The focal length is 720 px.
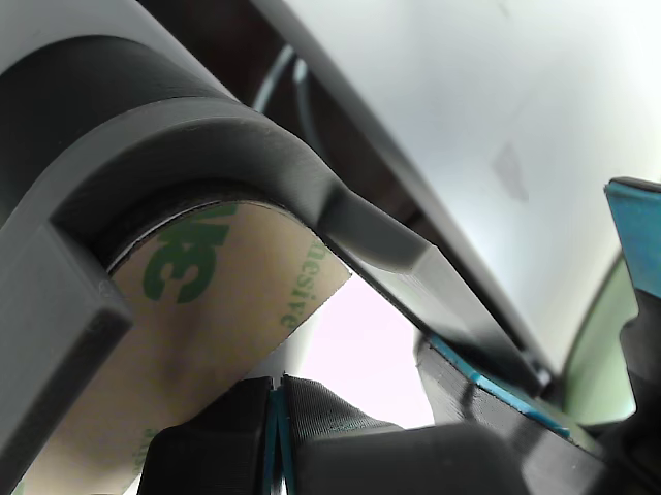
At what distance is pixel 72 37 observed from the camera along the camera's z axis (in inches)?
5.24

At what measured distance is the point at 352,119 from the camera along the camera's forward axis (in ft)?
0.841

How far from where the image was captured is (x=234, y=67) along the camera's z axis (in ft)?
0.695

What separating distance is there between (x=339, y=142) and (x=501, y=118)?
0.317 feet

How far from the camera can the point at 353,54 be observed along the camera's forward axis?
9.44 inches

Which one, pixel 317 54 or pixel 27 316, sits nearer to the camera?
pixel 27 316

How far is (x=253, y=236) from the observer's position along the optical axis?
0.352ft

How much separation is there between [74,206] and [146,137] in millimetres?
14

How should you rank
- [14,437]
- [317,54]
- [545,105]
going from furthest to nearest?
[545,105] → [317,54] → [14,437]

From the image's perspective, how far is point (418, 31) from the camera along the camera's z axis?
254mm

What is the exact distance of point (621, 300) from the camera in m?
0.524

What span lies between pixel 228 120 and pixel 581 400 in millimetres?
507

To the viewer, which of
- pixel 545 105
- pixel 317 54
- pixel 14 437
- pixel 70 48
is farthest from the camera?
pixel 545 105

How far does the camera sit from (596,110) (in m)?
0.374

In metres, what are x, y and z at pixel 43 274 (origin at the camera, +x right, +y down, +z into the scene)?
(-0.038, 0.001, 0.084)

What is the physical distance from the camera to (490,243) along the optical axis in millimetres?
367

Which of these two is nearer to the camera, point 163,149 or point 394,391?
point 163,149

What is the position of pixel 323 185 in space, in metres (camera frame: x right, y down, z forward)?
(-0.003, -0.013, 0.122)

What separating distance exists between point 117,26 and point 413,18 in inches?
5.45

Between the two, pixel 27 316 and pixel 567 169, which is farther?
pixel 567 169

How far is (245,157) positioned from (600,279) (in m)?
0.452

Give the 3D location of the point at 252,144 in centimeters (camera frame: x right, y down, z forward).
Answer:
(-1.4, -1.8, 10.7)

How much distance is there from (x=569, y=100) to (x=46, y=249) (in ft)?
1.042
